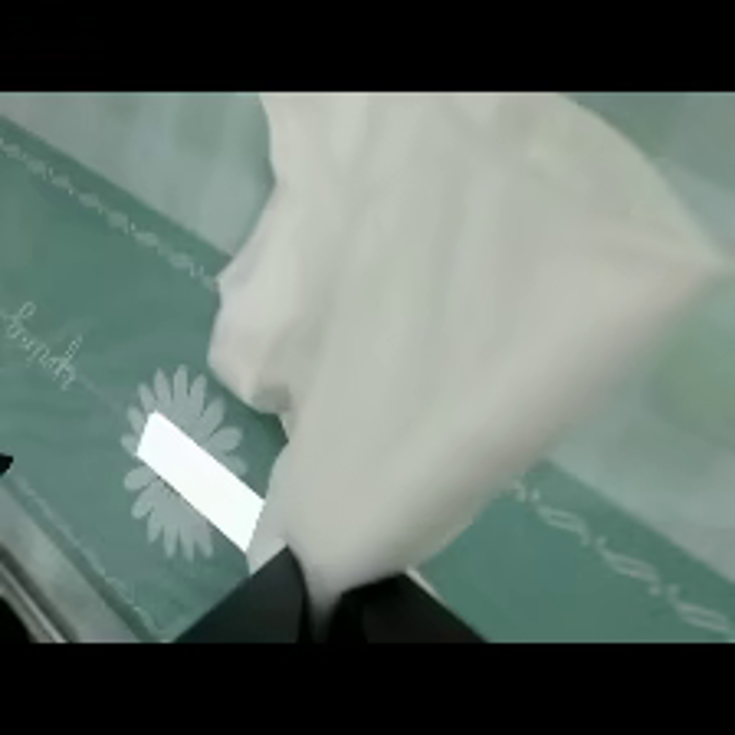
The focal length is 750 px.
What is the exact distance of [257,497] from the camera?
49.3 cm

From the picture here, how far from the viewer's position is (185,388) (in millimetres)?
523

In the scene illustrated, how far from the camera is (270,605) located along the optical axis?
14.7 cm

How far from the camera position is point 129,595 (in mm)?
609

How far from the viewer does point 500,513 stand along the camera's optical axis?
375 mm

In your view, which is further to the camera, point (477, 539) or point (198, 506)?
point (198, 506)

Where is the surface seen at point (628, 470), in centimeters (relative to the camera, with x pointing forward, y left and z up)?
(33.5, -13.8, -2.8)

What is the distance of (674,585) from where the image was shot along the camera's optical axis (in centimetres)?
32.7

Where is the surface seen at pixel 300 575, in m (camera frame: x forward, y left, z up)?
(0.166, 0.004, -0.037)

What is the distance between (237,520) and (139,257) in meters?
0.20

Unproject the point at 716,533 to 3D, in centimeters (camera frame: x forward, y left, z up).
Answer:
(31.7, -16.7, -5.3)

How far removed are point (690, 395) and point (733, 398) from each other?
1.6 centimetres

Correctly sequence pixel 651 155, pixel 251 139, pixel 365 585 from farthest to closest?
pixel 251 139 → pixel 651 155 → pixel 365 585

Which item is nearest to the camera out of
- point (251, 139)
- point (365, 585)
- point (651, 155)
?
point (365, 585)

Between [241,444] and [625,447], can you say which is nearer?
[625,447]

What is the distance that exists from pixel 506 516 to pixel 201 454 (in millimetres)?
231

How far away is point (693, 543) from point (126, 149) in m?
0.44

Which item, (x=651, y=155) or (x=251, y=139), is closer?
(x=651, y=155)

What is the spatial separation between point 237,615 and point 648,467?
24.7cm

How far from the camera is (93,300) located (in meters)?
0.58

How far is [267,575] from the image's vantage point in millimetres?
164

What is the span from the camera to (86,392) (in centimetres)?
59.9

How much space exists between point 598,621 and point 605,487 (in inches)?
2.48
